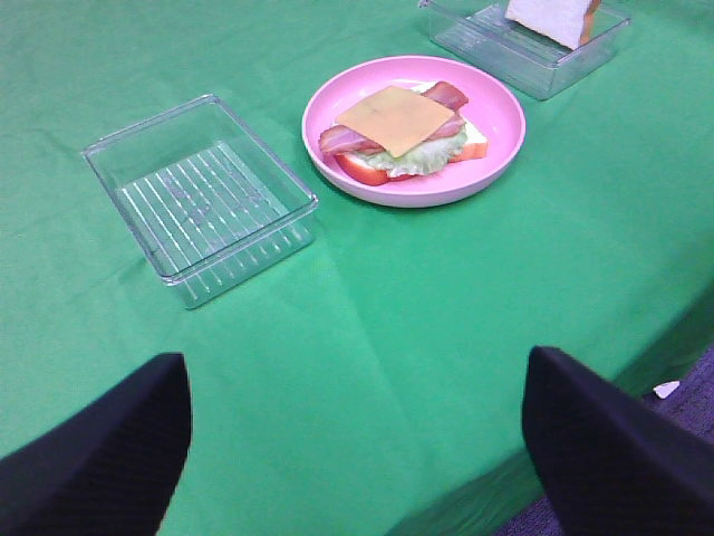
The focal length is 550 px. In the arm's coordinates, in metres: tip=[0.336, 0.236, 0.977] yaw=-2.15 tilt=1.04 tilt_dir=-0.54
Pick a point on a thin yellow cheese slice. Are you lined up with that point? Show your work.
Thin yellow cheese slice: pixel (397, 117)
Spot straight below the gripper: below the picture
Offset right in the picture ≈ 0.031 m
Offset up in the picture ≈ 0.360 m
Picture right, in the arm's axes = (cos(yaw), sin(yaw)) = (cos(-2.15), sin(-2.15)) = (-0.547, -0.837)
Picture up, in the arm's axes = (-sin(yaw), cos(yaw)) = (0.837, -0.547)
Move = offset right × picture right + offset up × picture up = 0.031 × (-0.547, -0.837) + 0.360 × (0.837, -0.547) = (0.284, -0.223) m
Target = tip + move = (0.336, 0.236) + (0.284, -0.223) = (0.620, 0.013) m
Length of the move = √(0.284² + (-0.223)²) = 0.361 m
Lined up (within 0.02 m)? 0.361 ≥ 0.02, so no
